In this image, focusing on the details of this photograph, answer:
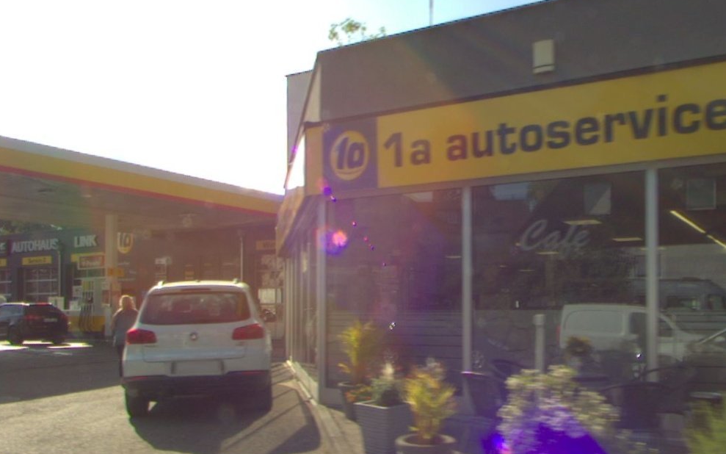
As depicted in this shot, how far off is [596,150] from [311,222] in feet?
15.4

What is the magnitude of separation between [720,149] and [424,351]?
11.9 ft

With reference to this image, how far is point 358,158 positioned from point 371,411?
3.45 meters

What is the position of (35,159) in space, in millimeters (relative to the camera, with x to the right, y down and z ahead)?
(-8541, -1651, 19694)

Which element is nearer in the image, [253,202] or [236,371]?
[236,371]

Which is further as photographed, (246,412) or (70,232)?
(70,232)

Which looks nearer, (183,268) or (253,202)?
(253,202)

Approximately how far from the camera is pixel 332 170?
8604 mm

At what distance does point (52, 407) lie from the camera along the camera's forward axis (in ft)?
33.2

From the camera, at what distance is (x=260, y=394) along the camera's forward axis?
29.7 ft

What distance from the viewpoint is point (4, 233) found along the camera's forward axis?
3984 cm

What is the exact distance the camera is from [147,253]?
3352 centimetres

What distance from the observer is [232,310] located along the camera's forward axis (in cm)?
913

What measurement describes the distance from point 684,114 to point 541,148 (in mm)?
1348

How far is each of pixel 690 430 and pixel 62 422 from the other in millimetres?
7086

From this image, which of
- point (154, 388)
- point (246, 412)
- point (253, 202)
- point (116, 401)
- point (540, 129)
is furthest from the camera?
point (253, 202)

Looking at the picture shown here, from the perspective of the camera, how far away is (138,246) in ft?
111

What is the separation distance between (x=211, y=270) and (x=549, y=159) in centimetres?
2548

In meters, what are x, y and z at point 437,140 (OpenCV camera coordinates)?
(0.81, -0.88, 7.81)

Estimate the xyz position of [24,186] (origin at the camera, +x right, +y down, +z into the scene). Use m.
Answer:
(-9.98, -1.12, 22.19)

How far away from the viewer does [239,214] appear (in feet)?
91.4

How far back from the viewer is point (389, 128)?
822 centimetres

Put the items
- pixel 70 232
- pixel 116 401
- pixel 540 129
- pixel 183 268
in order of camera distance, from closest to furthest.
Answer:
pixel 540 129 < pixel 116 401 < pixel 183 268 < pixel 70 232
